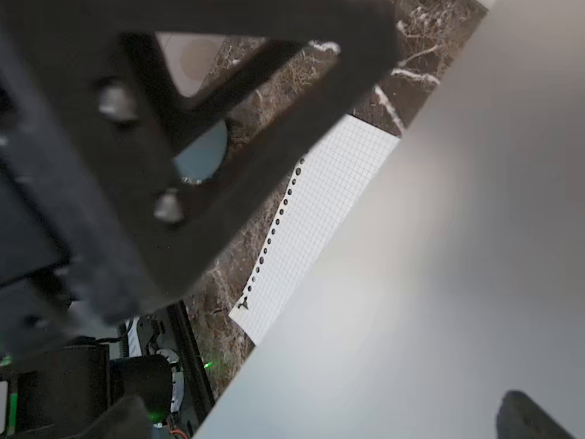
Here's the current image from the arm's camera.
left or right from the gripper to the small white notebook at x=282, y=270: left
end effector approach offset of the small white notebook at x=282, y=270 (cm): 21.7
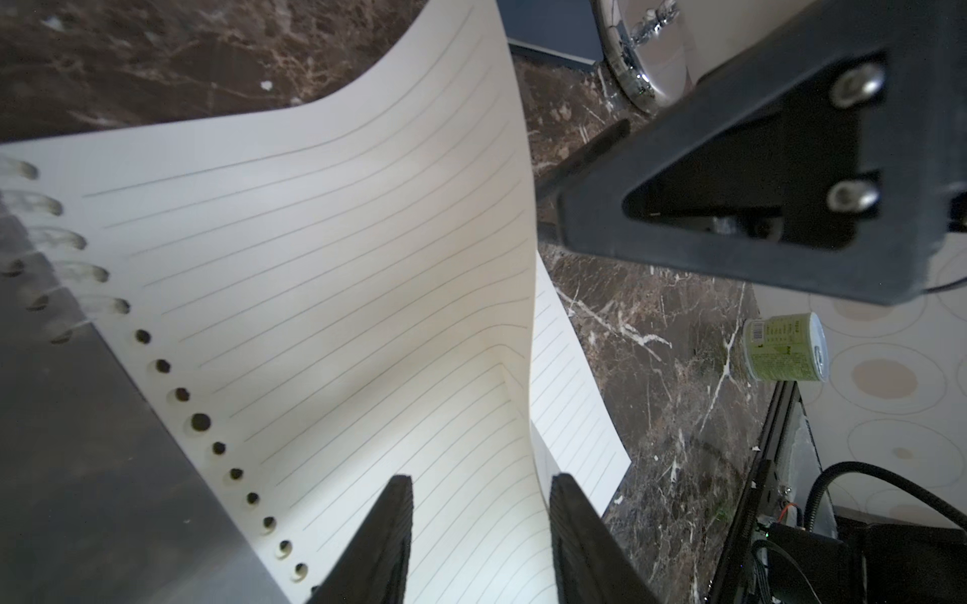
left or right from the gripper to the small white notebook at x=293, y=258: left
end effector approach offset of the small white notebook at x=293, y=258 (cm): 6.2
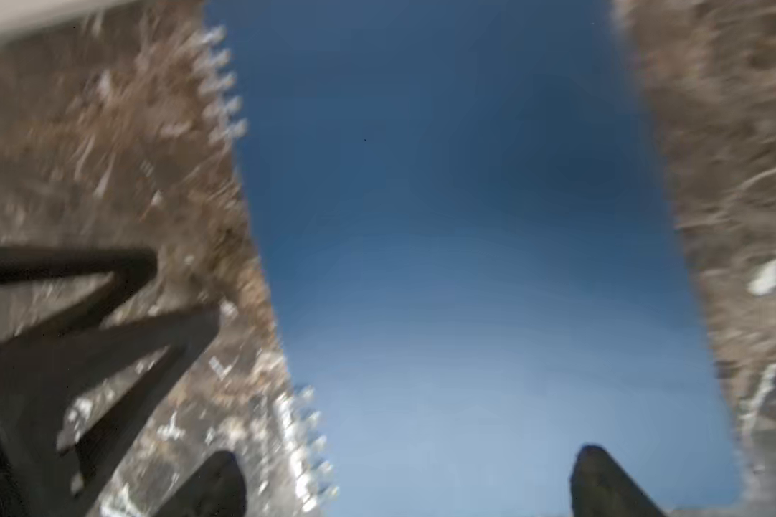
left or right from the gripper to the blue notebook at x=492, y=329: right
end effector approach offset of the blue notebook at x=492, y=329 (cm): 7.8
